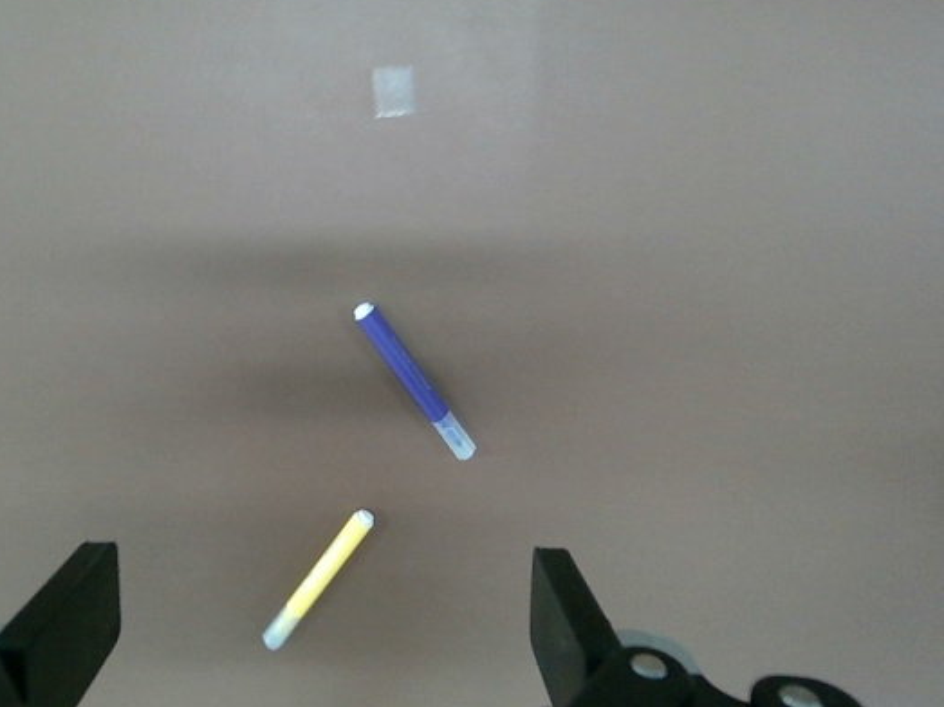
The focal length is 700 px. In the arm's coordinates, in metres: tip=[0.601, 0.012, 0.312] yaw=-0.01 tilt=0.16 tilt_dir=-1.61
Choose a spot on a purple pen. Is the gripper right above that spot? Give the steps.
Purple pen: pixel (369, 316)
Where the gripper would land: (358, 274)
Error right in the picture ≈ 0.006 m
Error up in the picture ≈ -0.028 m
Picture right, in the arm's axes = (cos(yaw), sin(yaw)) = (cos(-0.01), sin(-0.01)) = (1.000, -0.010)
Picture up, in the arm's axes = (-sin(yaw), cos(yaw)) = (0.010, 1.000)
Move = error right * picture right + error up * picture up = 0.006 * (1.000, -0.010) + (-0.028) * (0.010, 1.000) = (0.006, -0.028) m
Goal = tip + move = (0.601, 0.012) + (0.006, -0.028) = (0.607, -0.016) m
Distance to move = sqrt(0.006^2 + (-0.028)^2) = 0.029 m
Lined up (within 0.02 m)? 0.029 >= 0.02, so no
